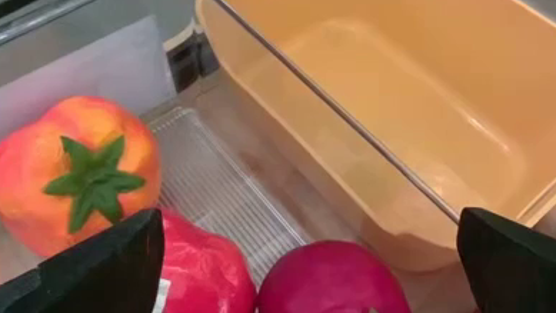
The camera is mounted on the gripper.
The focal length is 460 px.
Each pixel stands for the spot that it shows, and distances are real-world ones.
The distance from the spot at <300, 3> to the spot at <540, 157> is 18.0 cm.
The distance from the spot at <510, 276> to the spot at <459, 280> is 18.2 cm.
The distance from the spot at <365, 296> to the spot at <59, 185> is 13.7 cm.
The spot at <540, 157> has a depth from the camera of 27.6 cm.
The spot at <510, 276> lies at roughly 8.8 cm from the camera.
